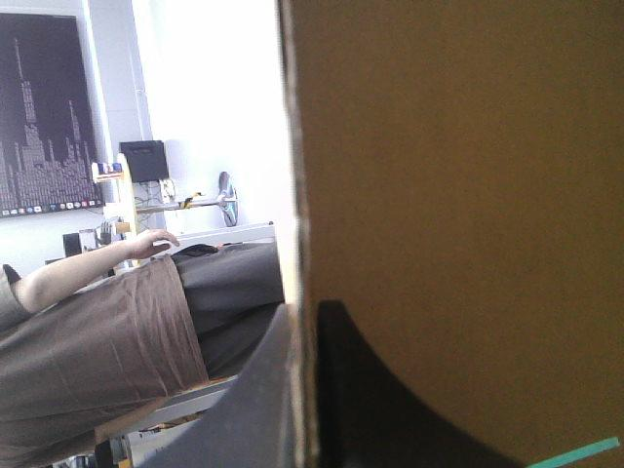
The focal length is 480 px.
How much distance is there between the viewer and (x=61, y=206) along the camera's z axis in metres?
3.372

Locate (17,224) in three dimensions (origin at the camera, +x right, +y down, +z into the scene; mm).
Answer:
(-1930, 98, 3233)

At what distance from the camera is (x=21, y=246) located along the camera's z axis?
10.604 ft

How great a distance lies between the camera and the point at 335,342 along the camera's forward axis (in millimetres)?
94

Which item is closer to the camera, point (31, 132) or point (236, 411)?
point (236, 411)

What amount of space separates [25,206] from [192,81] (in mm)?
1408

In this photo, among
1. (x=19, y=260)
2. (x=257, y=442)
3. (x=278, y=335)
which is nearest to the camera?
(x=257, y=442)

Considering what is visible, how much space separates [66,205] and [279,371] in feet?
12.142

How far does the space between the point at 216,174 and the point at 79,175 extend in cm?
113.9

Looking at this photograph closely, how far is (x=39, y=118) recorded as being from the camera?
3356mm

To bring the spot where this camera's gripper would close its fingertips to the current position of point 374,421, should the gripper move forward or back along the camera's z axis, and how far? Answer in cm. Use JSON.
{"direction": "back", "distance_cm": 5.2}

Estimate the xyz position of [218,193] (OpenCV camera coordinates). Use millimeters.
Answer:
(-559, -103, 3020)

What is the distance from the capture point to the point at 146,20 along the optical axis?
3745mm

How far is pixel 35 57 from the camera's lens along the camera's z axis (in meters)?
3.372

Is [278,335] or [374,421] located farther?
[278,335]

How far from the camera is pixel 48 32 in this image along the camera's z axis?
11.209 ft

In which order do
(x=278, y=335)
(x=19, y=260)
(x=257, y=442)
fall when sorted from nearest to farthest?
(x=257, y=442) → (x=278, y=335) → (x=19, y=260)

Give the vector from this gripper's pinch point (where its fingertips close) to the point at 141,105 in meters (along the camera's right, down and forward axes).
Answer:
(-1.265, -0.825, 3.565)

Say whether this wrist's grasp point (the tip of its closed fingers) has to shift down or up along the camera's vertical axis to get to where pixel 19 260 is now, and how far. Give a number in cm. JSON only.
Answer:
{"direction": "down", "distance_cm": 30.5}

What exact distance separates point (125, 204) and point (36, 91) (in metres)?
1.491

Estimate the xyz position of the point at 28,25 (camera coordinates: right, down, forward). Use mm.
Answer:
(-1927, -1273, 3362)

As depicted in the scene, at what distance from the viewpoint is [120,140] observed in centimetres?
360.6

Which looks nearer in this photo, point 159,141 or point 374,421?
point 374,421

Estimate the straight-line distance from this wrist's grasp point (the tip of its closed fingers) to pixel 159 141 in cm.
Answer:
382.6

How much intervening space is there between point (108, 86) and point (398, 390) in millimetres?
3937

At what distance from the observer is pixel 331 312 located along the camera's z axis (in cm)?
10.8

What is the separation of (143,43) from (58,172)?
1.168m
